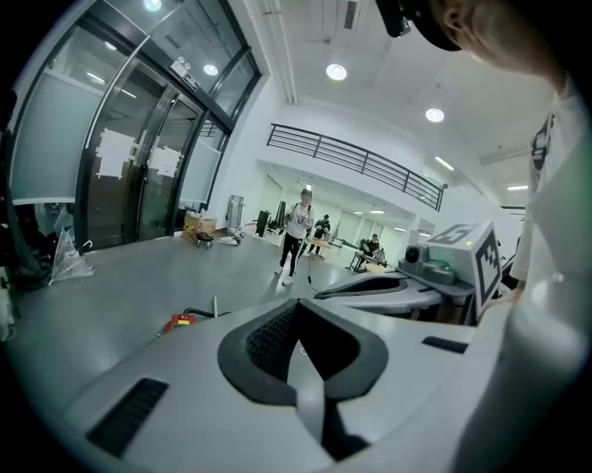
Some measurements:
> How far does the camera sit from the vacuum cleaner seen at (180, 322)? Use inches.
~22.1 in
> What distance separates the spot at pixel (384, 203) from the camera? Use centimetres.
~440.1 cm
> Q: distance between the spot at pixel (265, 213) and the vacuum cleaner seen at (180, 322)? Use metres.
~5.365 m
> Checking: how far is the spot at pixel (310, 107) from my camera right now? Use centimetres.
~384.0 cm
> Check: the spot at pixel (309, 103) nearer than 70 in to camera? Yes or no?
No
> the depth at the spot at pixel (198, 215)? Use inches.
~95.9 in
